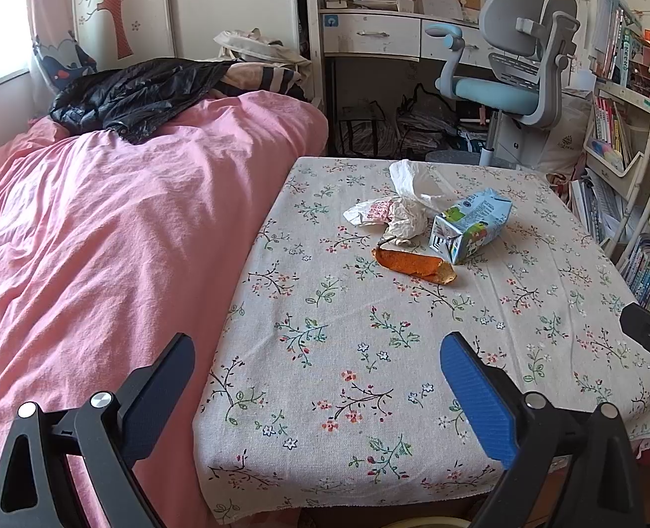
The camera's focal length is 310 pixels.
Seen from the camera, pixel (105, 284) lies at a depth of 233 millimeters.
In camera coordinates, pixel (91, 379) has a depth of 169 millimeters.
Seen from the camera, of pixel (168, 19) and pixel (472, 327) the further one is pixel (168, 19).
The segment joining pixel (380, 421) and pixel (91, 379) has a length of 221 millimeters.
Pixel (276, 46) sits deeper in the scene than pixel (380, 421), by 698 millimeters.
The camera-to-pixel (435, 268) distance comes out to 301 millimeters.
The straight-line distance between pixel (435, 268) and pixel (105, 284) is 326 millimeters.
